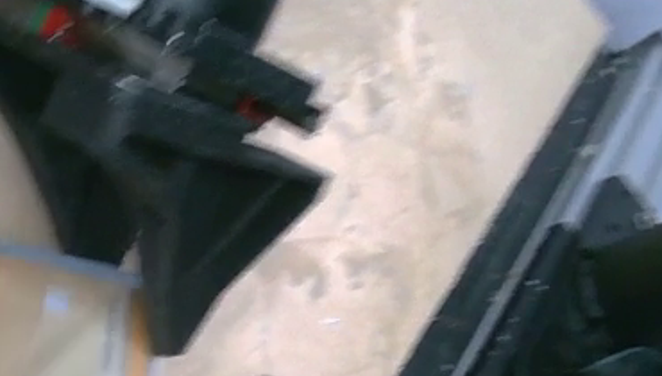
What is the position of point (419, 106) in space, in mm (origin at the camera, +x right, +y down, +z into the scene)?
(47, -44, 455)

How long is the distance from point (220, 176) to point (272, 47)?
184 mm

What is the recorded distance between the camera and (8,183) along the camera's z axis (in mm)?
274

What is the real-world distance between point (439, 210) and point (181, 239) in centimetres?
22.8

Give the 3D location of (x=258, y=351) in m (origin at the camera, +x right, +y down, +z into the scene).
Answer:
(-0.031, 0.068, 0.316)

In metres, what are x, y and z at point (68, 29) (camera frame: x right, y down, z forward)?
(-0.060, -0.036, 0.174)

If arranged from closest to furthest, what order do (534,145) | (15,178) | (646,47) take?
(15,178)
(534,145)
(646,47)

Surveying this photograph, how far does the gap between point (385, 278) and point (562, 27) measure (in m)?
0.30

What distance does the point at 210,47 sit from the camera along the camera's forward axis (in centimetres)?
18.2

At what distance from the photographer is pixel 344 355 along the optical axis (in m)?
0.34

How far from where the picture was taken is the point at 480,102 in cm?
49.5

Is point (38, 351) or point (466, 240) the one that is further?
point (466, 240)

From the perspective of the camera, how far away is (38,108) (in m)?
0.21

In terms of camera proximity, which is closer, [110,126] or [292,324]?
[110,126]

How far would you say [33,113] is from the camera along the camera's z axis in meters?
0.21

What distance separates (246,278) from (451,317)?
0.409ft

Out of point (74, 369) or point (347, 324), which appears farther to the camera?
point (347, 324)

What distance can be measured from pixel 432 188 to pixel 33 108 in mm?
260

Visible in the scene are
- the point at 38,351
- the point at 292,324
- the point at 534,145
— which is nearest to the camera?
the point at 38,351

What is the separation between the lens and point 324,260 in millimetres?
361

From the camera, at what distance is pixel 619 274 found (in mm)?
440

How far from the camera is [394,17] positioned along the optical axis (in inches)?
18.66

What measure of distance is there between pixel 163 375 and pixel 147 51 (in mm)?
155
